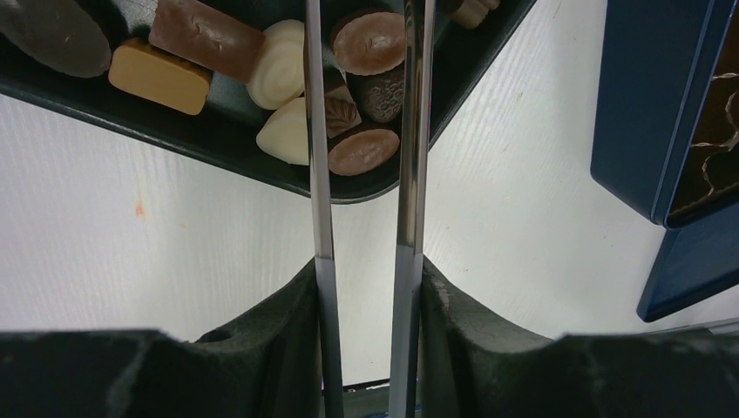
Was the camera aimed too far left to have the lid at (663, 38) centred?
yes
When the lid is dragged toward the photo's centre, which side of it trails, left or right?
right
